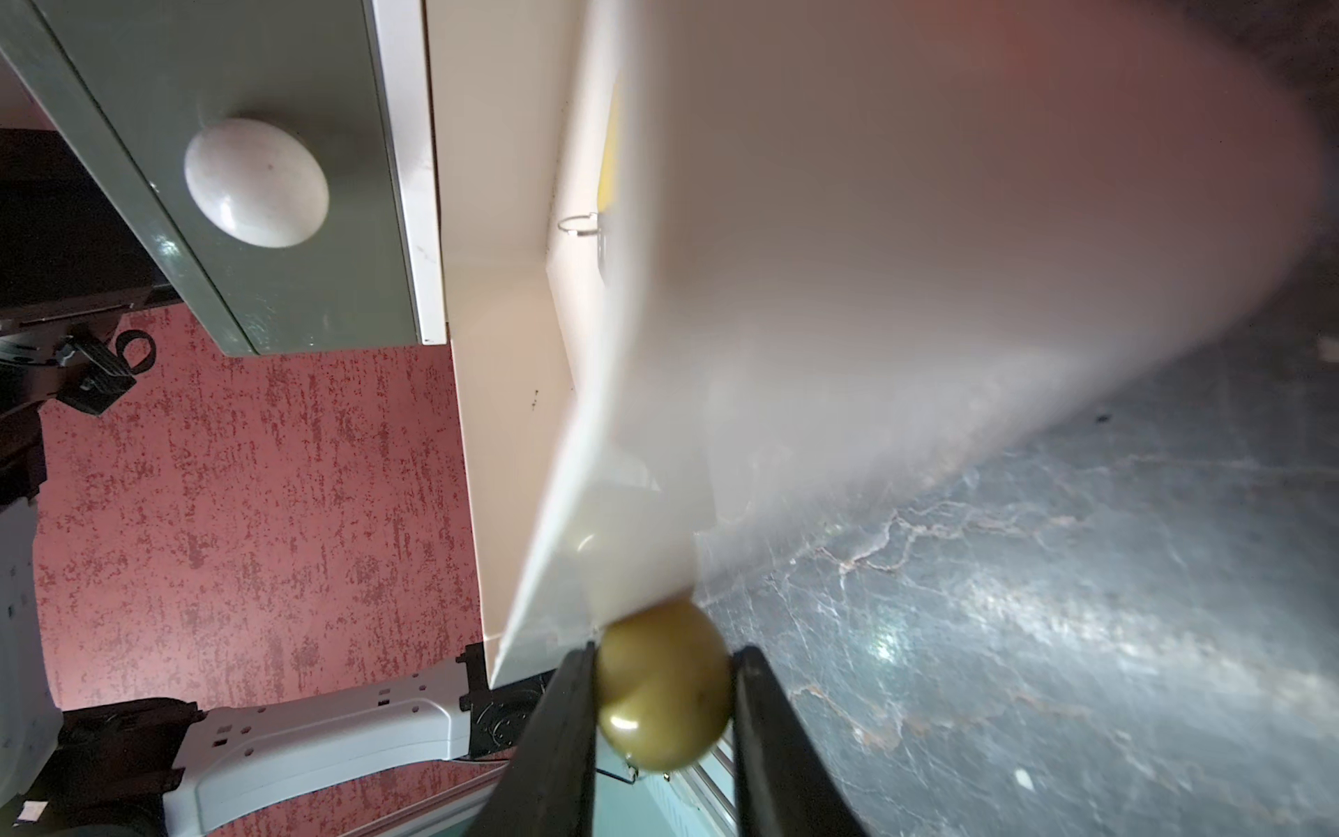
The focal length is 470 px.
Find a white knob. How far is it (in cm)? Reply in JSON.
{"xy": [258, 184], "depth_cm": 11.5}
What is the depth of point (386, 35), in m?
0.114
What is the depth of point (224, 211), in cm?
11.6
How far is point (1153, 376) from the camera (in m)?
0.104
